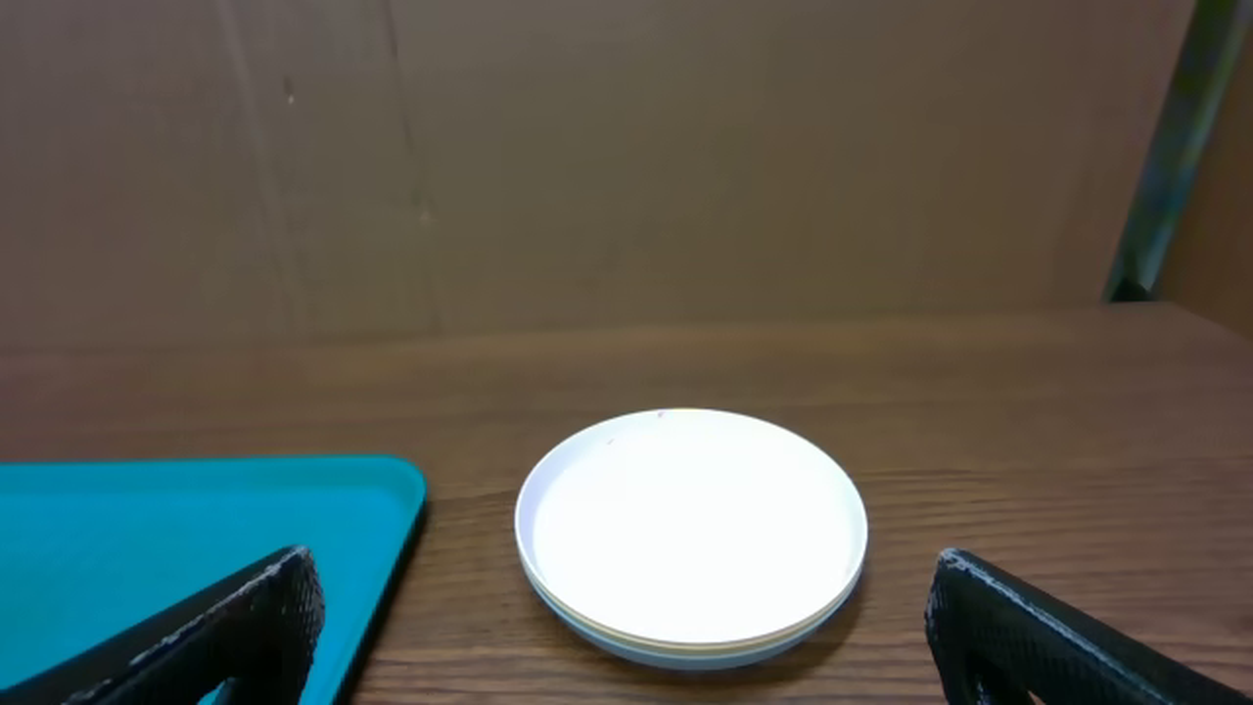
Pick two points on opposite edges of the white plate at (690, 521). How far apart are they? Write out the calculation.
Actual span ≈ 18.0 cm
Edges: (515, 528), (866, 528)
Apparent span = 866 - 515 = 351 px
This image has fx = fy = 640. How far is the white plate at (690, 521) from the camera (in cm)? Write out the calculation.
Depth = focal length × actual span / apparent span = 640 × 18.0 / 351 = 32.8 cm
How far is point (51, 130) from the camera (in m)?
0.564
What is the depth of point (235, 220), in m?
0.597
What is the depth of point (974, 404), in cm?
46.9
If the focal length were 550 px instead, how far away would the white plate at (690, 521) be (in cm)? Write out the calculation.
Depth = focal length × actual span / apparent span = 550 × 18.0 / 351 = 28.2 cm
